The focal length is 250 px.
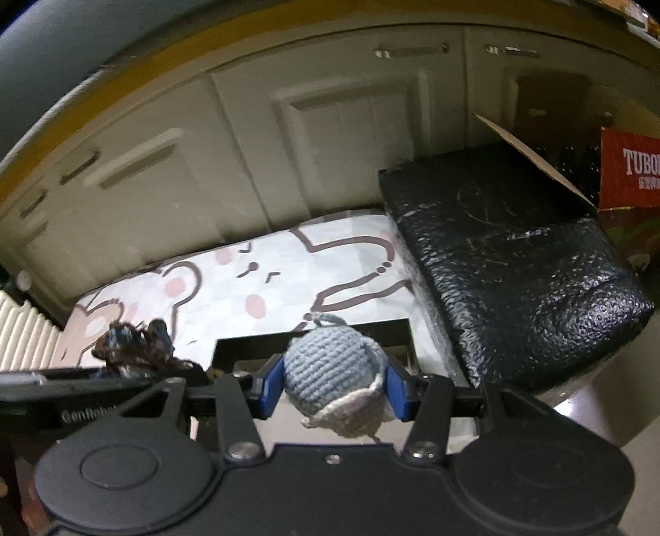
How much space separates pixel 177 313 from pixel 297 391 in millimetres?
299

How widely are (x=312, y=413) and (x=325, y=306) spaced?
0.613 ft

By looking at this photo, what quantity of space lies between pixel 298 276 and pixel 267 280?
0.044 m

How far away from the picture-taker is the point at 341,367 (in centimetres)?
10.8

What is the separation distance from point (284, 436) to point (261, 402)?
0.163 m

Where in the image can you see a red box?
(628, 172)

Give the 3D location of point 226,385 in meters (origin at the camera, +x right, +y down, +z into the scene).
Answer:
(-0.039, 0.039, 0.085)

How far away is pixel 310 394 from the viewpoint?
0.106 meters

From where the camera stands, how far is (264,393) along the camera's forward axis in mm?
91

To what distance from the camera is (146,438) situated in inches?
1.77

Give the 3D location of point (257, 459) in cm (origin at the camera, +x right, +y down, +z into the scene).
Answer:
(-1.7, 4.3, 4.9)

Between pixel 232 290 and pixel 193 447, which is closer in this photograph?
pixel 193 447

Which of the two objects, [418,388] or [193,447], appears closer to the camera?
[193,447]

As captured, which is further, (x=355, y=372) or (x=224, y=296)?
(x=224, y=296)

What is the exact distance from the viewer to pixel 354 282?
12.00 inches

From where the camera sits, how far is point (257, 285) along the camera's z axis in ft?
1.089

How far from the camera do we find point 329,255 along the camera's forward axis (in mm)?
337

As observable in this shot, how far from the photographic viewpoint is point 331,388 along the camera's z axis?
10.5 cm
